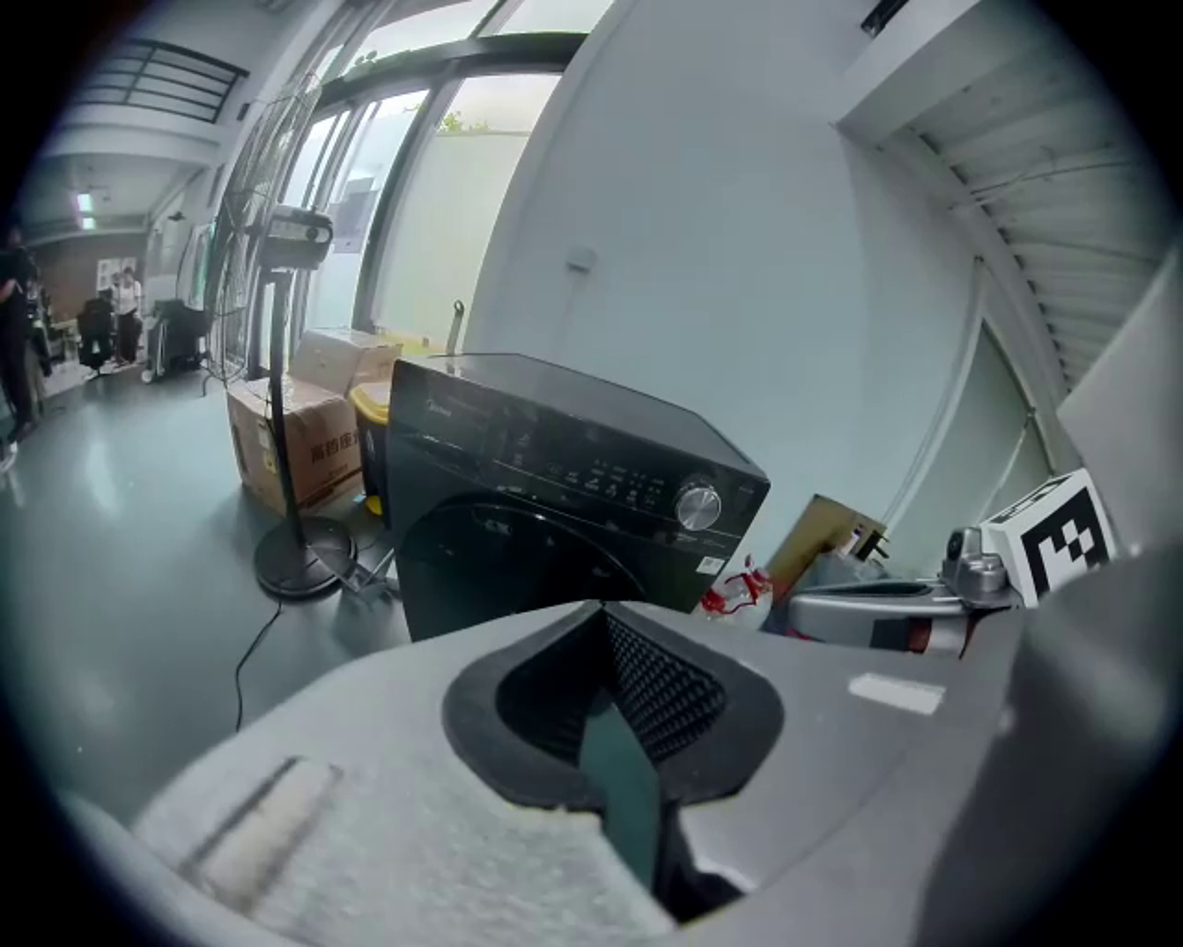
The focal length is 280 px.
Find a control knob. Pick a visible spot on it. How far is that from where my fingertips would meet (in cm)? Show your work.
Where the fingertips would meet: at (614, 596), depth ≈ 11.0 cm
Control knob: at (699, 504), depth ≈ 34.7 cm
Forward = object depth - fingertip depth = 34.7 - 11.0 = 23.7 cm
Right of the fingertips ≈ 12.7 cm
Down from the fingertips ≈ -0.7 cm
Straight-line distance = √(forward² + right² + down²) = √(23.7² + 12.7² + (-0.7)²) = 26.9 cm
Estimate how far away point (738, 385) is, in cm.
95.9
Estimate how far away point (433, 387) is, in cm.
34.8
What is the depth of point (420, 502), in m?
0.424
